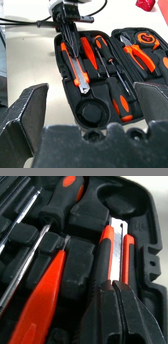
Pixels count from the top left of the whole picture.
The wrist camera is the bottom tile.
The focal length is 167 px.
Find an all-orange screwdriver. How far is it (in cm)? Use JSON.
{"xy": [40, 323], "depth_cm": 8.9}
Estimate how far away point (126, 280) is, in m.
0.112
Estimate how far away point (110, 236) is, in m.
0.128
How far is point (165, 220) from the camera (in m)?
0.207
